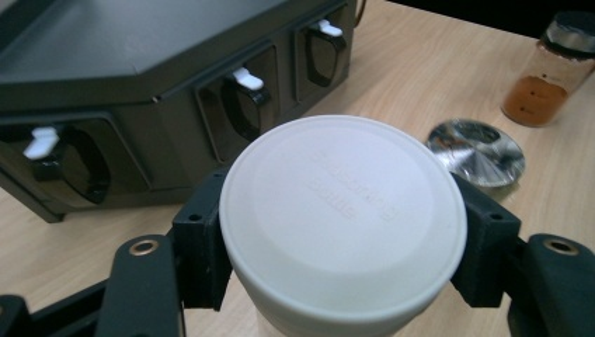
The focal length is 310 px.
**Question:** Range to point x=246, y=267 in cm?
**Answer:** 6.6

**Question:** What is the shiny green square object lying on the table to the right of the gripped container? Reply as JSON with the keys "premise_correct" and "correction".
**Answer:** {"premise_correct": false, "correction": "The shiny object lying there is round and silver, not green and square."}

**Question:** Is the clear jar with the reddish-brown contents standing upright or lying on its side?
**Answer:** The jar is standing upright.

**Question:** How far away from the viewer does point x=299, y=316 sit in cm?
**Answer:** 6.1

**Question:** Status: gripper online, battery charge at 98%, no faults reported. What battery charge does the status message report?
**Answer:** The battery charge is reported as 98%.

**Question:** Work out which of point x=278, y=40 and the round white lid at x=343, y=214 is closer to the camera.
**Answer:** round white lid at x=343, y=214

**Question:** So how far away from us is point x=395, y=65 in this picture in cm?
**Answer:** 52.9

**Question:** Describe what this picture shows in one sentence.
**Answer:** A black gripper holds a white-topped container above a light wooden table, with a dark box with handled compartments, a shiny round metal object and a clear jar of reddish-brown contents nearby.

